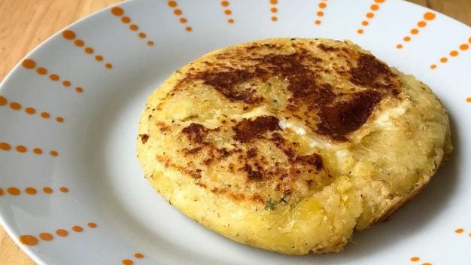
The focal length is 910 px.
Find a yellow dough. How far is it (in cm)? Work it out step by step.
Position in the image: (290, 142)
Endpoints: (137, 144), (448, 140)
Apparent span = sqrt((448 - 137)^2 + (144 - 140)^2) = 311 px
Actual span: about 11.3 cm
Depth = focal length * actual span / apparent span = 910 * 11.3 / 311 = 33.1 cm
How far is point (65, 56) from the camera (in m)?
0.38
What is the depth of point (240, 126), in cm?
33.3
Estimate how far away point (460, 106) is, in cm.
36.9
